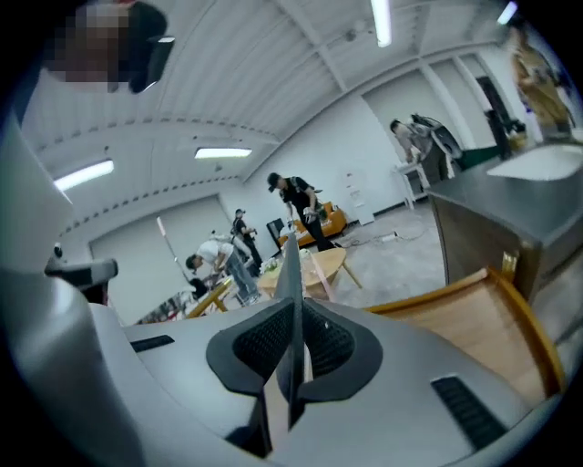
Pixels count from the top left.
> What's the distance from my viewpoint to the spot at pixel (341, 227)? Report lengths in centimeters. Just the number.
291.0
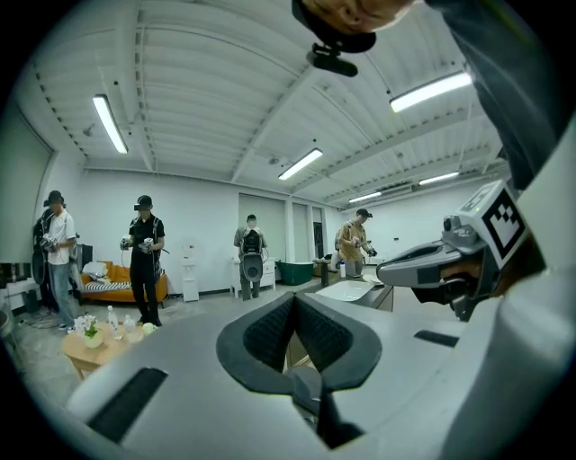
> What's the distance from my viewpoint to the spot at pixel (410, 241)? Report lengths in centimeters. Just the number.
347.9
